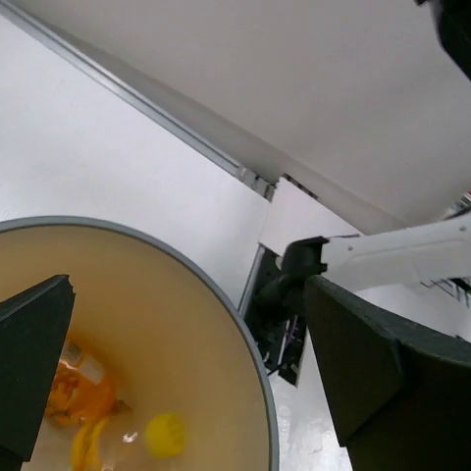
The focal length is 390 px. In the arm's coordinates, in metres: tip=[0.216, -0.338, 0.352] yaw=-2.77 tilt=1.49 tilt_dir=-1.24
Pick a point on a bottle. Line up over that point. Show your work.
Bottle: at (82, 396)
Spot straight below the gripper: (62, 407)
Gap right in the image ≈ 0.017 m
Gap up in the image ≈ 0.010 m
Image right, in the arm's axes = (cos(yaw), sin(yaw)) = (cos(-2.77), sin(-2.77)) = (-0.932, -0.363)
Image up, in the arm's axes = (-sin(yaw), cos(yaw)) = (0.363, -0.932)
Move = gap right × image right + gap up × image up = 0.017 × (-0.932, -0.363) + 0.010 × (0.363, -0.932) = (-0.012, -0.015) m
Goal = tip + move = (0.216, -0.338) + (-0.012, -0.015) = (0.204, -0.353) m
Distance to move = √((-0.012)² + (-0.015)²) = 0.019 m
Lined up before the move (within 0.02 m)? 0.019 < 0.02, so yes
